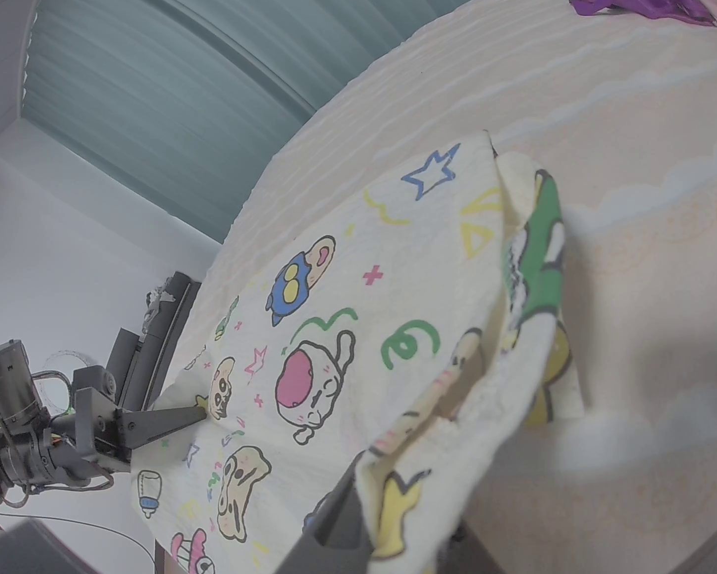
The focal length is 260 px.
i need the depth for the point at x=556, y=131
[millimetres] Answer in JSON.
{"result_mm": 101}

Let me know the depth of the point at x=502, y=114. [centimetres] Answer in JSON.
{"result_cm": 13.8}

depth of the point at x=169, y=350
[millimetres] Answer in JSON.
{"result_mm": 1755}

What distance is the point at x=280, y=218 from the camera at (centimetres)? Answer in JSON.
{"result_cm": 38.6}

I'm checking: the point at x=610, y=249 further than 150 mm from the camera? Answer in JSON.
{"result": false}

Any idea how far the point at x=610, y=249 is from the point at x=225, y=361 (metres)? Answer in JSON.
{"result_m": 0.268}

